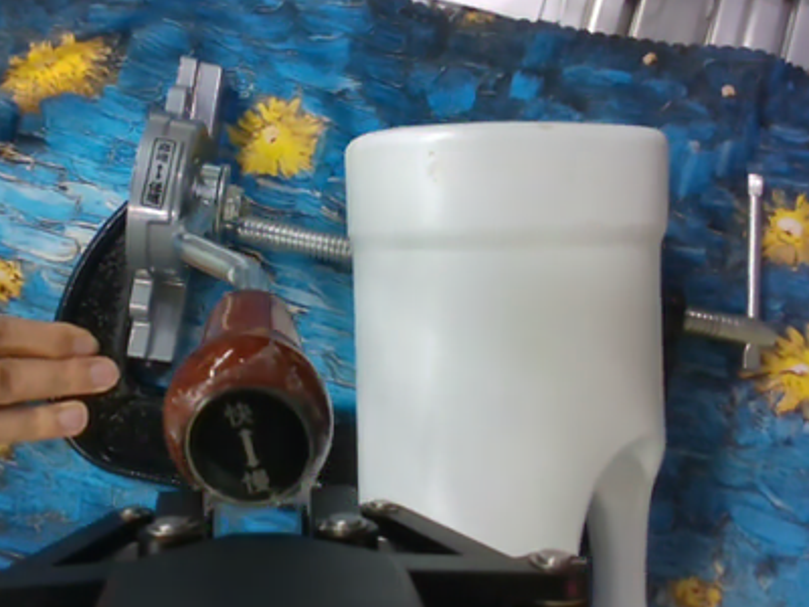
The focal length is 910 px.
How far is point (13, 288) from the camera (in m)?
0.46
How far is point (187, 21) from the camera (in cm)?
47.8
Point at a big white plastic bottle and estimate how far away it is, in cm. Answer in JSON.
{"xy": [508, 213], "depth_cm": 33.1}
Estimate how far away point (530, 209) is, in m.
0.33
